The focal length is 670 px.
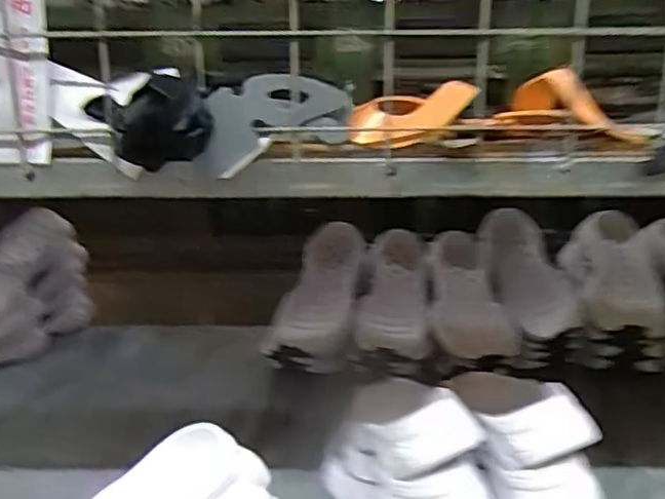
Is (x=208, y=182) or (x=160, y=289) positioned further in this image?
(x=160, y=289)

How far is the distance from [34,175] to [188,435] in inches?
9.15

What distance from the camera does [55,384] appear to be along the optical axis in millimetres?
971

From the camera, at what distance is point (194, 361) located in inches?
40.54

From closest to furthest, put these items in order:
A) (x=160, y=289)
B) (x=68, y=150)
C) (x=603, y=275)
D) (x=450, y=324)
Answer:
(x=68, y=150), (x=450, y=324), (x=603, y=275), (x=160, y=289)

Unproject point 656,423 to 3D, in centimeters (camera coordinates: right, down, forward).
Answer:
(48.8, 26.2, 102.3)

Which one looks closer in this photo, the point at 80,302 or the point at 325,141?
the point at 325,141

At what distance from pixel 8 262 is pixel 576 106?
952 millimetres

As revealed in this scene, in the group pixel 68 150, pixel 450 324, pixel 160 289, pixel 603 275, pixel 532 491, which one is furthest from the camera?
pixel 160 289

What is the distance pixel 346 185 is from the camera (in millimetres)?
506

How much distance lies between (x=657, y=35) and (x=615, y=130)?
0.232 ft

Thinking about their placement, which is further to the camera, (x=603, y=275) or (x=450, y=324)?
(x=603, y=275)

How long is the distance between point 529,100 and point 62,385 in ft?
2.56

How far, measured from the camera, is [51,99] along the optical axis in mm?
477

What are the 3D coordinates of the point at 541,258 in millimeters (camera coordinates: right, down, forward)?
(344, 14, 1112)

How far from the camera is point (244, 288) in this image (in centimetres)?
192.6

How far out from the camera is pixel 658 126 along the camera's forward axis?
509 millimetres

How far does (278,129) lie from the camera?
484mm

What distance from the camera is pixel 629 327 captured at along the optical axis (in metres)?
0.95

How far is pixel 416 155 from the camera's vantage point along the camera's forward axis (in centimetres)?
50.1

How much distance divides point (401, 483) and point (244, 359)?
45.7cm

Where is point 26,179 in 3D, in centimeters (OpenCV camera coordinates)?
(-23.0, -5.3, 49.1)

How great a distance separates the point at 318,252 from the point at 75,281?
1.476 ft
